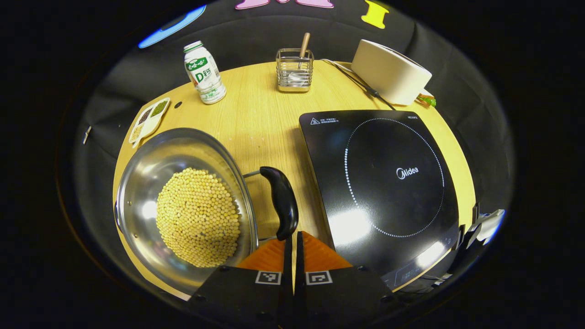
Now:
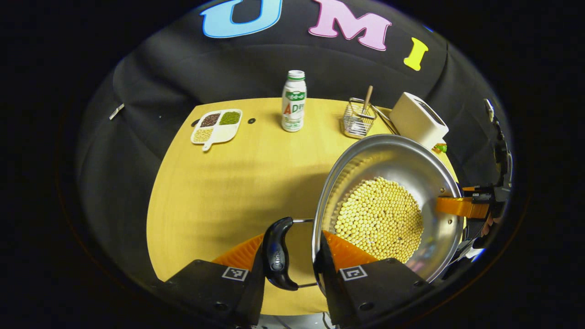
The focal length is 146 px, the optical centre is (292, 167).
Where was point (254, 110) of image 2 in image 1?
[184, 93]
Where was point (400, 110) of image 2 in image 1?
[361, 58]
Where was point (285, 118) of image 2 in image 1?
[197, 90]
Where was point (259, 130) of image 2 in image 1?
[181, 112]
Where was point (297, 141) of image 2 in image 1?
[216, 111]
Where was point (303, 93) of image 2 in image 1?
[203, 59]
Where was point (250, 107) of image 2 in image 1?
[182, 92]
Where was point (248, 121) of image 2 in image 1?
[175, 106]
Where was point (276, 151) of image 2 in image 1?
hidden
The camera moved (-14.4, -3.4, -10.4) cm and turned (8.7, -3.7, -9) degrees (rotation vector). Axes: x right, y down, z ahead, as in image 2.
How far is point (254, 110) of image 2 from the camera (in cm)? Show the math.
In image 1: (184, 93)
Lens distortion: too large to triangulate
Depth ≈ 47.4 cm
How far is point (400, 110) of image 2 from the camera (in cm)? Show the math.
In image 1: (361, 58)
Lens distortion: too large to triangulate
Depth ≈ 41.0 cm
